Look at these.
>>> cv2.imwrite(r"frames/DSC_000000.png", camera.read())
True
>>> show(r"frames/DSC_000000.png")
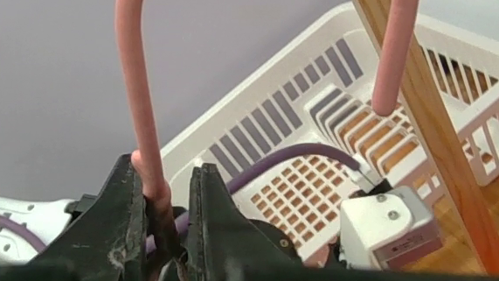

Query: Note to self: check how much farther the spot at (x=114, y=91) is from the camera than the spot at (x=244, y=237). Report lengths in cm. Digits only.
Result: 68.3
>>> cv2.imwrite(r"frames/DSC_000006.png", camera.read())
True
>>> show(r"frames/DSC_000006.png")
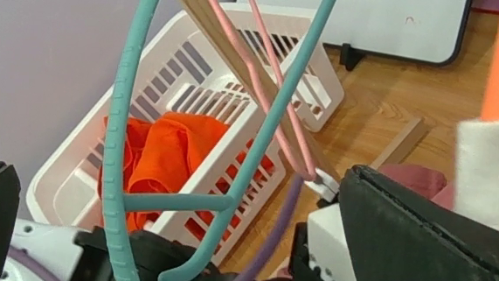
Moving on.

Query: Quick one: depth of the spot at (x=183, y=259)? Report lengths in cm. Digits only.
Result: 39.3
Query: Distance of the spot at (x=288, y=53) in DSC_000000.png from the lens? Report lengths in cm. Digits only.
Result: 81.8
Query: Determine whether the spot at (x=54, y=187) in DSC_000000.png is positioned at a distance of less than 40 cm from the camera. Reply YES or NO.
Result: NO
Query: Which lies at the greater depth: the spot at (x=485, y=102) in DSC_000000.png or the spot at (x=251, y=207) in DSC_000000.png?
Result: spot at (x=251, y=207) in DSC_000000.png
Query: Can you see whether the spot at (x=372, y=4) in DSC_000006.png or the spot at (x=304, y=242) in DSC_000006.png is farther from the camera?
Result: spot at (x=372, y=4) in DSC_000006.png
